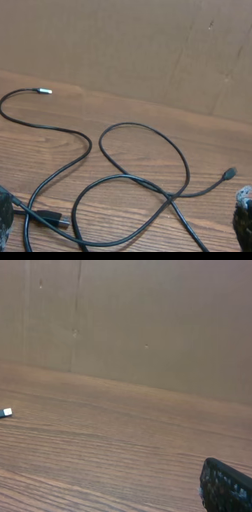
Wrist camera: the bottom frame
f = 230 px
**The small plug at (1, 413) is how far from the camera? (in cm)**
39.5 centimetres

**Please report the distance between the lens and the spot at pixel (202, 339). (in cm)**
58.5 centimetres

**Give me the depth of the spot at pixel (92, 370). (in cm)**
63.5 centimetres

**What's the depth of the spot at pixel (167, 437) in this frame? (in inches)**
17.5 inches

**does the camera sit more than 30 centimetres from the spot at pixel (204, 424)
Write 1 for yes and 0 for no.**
1

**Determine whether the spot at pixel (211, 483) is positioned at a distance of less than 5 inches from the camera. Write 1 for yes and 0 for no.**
1

